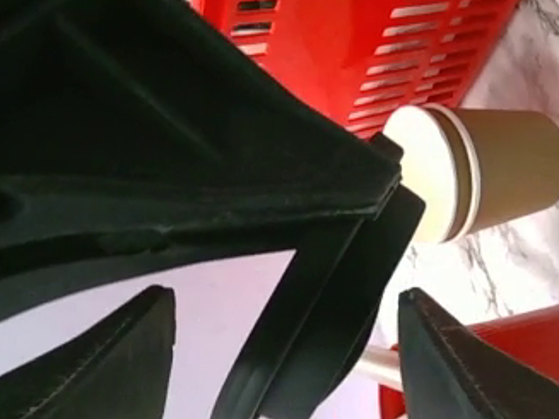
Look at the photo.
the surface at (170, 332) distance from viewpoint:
5.7 inches
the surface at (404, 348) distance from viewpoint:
5.5 inches
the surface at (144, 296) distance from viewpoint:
5.6 inches
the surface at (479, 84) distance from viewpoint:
19.7 inches
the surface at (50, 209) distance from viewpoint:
4.9 inches
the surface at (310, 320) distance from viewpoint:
5.8 inches
